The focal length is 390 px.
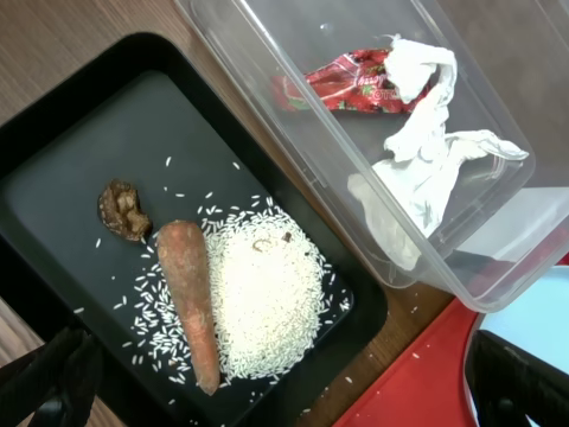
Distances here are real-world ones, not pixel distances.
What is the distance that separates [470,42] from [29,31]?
35.1 cm

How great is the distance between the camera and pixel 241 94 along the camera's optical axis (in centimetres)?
30.2

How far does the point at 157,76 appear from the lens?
29.2 centimetres

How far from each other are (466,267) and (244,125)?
194 millimetres

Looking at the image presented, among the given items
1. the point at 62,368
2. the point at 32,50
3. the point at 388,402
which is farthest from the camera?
the point at 388,402

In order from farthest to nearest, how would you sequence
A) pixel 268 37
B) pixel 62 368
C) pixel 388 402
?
pixel 388 402
pixel 268 37
pixel 62 368

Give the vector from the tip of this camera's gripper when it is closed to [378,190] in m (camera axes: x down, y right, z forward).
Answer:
(-0.047, 0.054, 0.120)

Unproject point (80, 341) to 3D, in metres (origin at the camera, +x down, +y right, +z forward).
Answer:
(0.030, -0.048, 0.089)

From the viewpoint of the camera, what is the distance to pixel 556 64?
27.5cm

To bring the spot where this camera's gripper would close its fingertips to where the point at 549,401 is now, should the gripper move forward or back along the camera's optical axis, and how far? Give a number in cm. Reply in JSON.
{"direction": "back", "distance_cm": 2.9}

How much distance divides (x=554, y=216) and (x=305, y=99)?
19.1 centimetres

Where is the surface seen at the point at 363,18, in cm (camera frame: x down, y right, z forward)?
(-16.7, 6.7, 32.8)

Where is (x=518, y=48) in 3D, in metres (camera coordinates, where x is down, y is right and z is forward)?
(-0.125, 0.177, 0.290)

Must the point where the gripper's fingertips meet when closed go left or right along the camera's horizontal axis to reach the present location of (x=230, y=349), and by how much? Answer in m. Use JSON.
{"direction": "left", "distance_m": 0.040}

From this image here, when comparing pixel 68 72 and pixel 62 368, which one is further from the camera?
pixel 68 72

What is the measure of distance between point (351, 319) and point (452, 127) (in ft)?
0.624

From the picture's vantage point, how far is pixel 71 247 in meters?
0.275

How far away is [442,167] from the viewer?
316mm

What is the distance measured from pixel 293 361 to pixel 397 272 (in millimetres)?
112

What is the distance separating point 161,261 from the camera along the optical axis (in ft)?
0.848

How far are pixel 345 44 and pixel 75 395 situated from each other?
31.6 centimetres

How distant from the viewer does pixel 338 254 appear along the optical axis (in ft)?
1.003

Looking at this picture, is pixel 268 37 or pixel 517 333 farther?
pixel 517 333

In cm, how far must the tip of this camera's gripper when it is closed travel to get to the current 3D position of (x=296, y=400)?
21.1

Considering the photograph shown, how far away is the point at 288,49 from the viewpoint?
1.028 feet

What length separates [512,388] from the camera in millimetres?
77

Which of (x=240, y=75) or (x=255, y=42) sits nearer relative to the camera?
(x=255, y=42)
